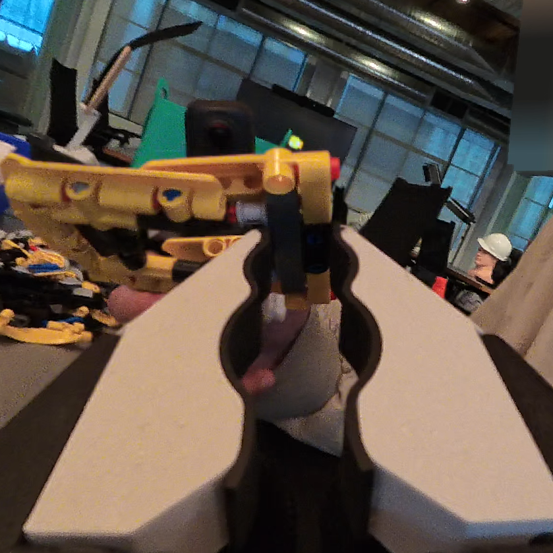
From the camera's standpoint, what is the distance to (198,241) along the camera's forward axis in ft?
0.476

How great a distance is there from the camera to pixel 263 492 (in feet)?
1.048

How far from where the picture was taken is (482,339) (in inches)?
3.61

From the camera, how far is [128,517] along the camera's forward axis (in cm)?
6.6

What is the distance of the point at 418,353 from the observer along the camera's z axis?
89 millimetres

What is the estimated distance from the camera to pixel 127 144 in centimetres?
416.5
